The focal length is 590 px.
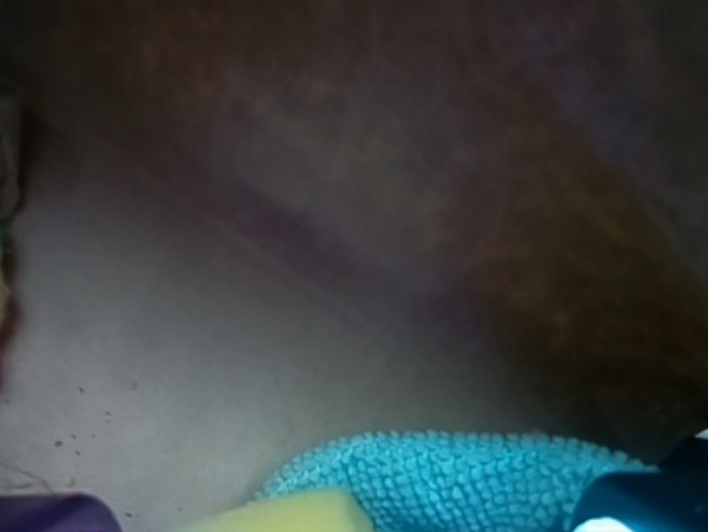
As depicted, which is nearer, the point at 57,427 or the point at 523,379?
the point at 57,427

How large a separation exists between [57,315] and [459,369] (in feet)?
0.27

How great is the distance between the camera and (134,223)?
0.396 ft

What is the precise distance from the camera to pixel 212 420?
0.11 meters

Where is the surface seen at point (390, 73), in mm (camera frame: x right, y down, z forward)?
(6, -32, 99)

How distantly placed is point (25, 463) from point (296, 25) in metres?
0.09

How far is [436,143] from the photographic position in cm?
10.4

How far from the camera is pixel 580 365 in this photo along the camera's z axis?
118 millimetres

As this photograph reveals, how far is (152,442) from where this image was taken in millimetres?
108

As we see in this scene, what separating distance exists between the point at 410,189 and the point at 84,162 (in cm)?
6.7

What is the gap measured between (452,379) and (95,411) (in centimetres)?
7.3

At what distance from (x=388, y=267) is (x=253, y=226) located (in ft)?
0.10

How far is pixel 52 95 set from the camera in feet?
0.39

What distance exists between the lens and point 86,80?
11.9 centimetres

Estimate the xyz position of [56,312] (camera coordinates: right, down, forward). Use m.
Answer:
(-0.057, 0.009, 0.110)

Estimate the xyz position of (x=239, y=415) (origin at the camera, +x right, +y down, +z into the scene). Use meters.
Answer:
(-0.023, 0.030, 0.115)

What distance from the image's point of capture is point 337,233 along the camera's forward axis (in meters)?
0.12

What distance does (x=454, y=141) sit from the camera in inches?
4.01
